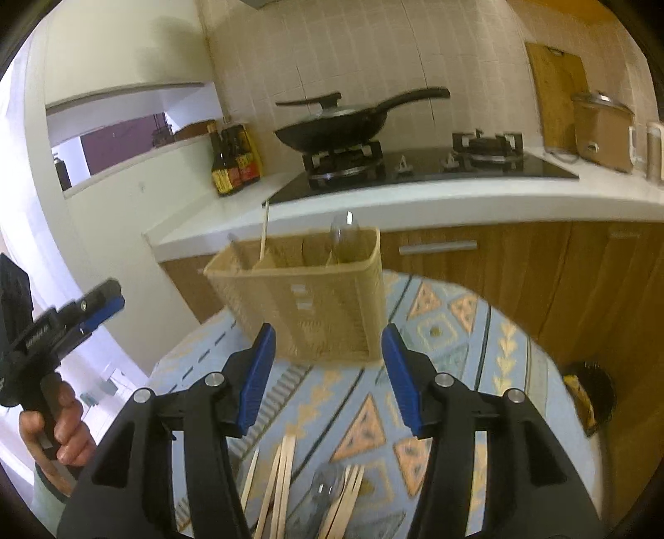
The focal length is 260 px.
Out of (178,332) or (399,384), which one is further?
(178,332)

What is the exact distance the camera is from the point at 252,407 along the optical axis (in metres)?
0.07

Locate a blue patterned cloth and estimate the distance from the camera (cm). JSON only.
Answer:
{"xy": [448, 365], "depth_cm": 25.5}

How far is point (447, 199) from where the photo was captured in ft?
1.19

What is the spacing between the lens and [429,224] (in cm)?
39.7

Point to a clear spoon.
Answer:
(322,489)

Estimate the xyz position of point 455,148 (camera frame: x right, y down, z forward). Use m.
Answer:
(0.343, -0.335, 0.586)

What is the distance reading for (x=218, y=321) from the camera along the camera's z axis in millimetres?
420

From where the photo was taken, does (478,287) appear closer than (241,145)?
Yes

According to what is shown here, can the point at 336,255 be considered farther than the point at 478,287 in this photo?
No

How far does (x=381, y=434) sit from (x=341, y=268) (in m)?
0.17

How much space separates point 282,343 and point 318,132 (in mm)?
477

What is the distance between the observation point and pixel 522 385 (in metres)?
0.20

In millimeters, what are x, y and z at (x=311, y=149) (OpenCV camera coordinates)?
(-51, -315, 612)

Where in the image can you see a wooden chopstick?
(264,229)

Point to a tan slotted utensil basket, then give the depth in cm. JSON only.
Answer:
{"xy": [307, 298], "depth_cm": 23.6}

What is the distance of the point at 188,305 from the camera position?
703 millimetres

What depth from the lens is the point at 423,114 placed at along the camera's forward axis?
0.76 m

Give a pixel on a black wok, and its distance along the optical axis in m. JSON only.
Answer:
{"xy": [336, 129], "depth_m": 0.526}

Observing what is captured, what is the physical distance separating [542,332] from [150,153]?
1.21 m

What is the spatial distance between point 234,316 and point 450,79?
994mm

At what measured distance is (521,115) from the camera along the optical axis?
0.63m

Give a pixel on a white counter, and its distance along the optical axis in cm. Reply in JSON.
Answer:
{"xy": [414, 203], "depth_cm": 38.2}
